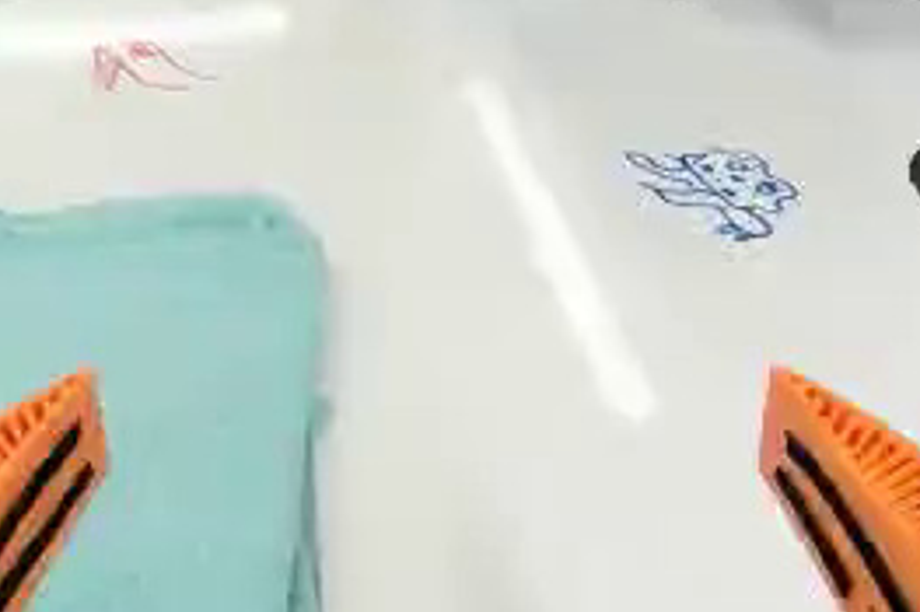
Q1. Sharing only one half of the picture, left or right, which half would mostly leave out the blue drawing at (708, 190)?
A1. left

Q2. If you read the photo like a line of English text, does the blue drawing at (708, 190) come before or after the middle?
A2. after

